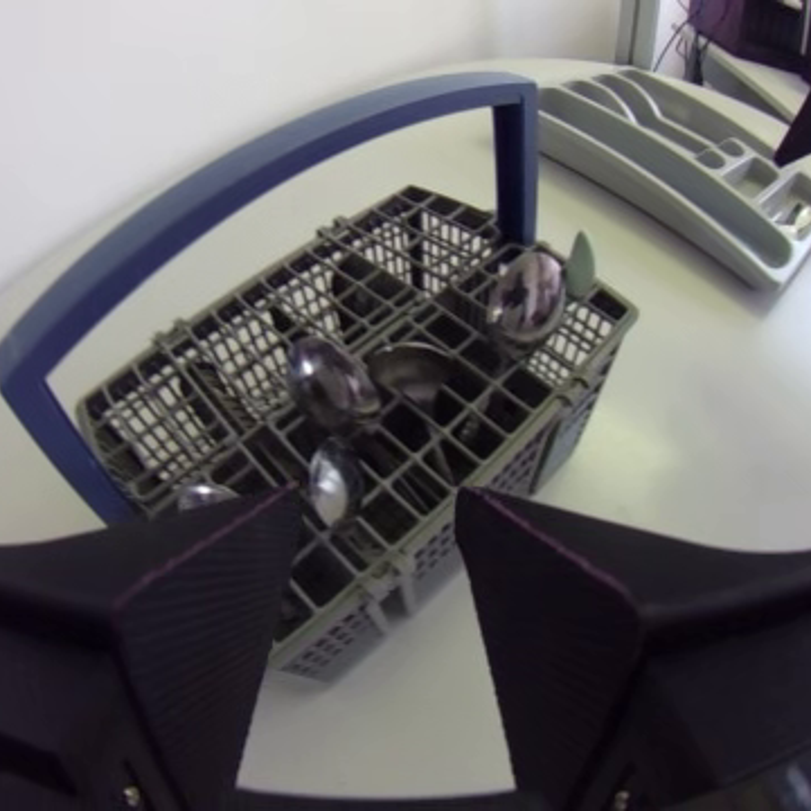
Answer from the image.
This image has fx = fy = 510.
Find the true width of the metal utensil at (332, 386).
~2.4 centimeters
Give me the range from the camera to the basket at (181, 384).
~20.8 centimeters
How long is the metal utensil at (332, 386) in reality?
~3.5 centimeters
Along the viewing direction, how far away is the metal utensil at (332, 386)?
~16.7 centimeters
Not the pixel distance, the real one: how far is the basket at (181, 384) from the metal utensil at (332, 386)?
~8.0 centimeters
